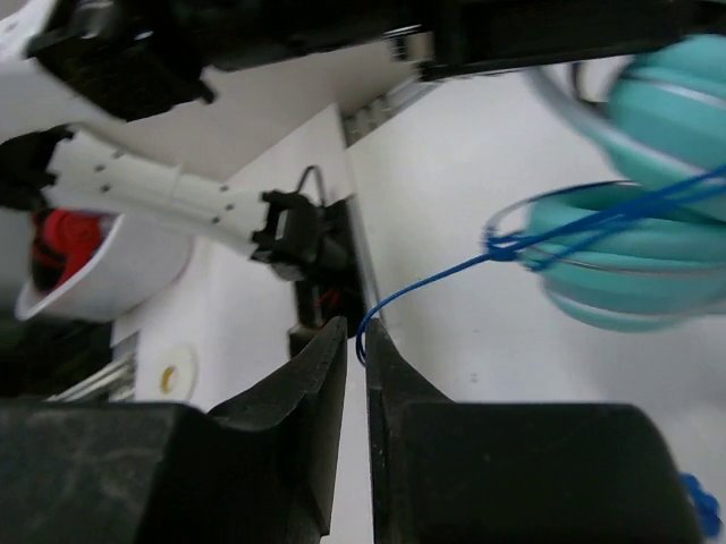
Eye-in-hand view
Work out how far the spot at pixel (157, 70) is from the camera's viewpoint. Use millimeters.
212 millimeters.

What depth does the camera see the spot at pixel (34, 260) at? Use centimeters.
74.1 centimeters.

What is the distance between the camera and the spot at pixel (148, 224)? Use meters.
0.721 meters.

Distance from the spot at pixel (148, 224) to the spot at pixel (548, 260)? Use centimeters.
69.1 centimeters.

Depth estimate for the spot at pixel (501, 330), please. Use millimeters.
444 millimeters.

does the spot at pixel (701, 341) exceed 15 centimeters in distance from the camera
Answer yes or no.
Yes.

